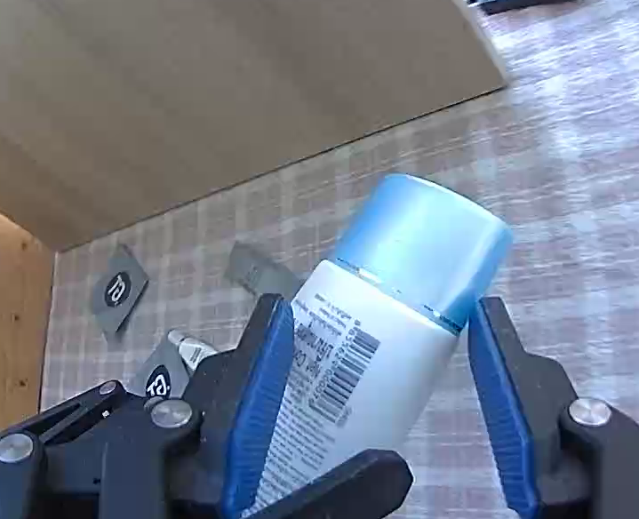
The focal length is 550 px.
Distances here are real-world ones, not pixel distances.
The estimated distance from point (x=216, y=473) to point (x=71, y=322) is 52.2 centimeters.
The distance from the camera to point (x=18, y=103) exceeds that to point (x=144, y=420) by 28.1 centimeters.
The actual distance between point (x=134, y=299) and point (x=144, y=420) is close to 39.7 centimeters.
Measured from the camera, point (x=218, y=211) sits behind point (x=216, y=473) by 33.6 centimeters.
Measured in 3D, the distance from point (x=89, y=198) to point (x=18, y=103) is 12.4 centimeters.
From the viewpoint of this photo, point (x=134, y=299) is 45.6 centimeters away.
